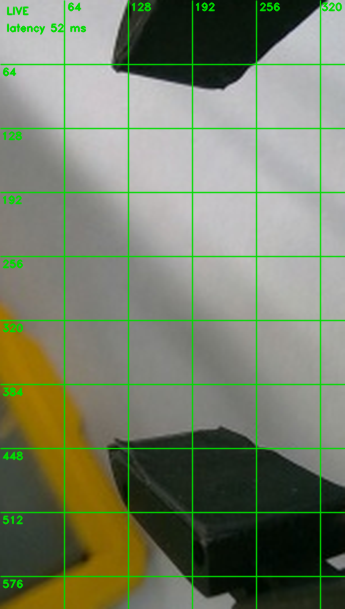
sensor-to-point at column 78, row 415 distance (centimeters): 24.9
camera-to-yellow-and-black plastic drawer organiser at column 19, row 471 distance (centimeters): 21.4
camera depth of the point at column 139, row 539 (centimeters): 21.4
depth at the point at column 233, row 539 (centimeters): 7.4
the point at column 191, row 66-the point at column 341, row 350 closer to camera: point at column 191, row 66
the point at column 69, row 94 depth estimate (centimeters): 28.1
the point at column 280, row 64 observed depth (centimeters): 21.6
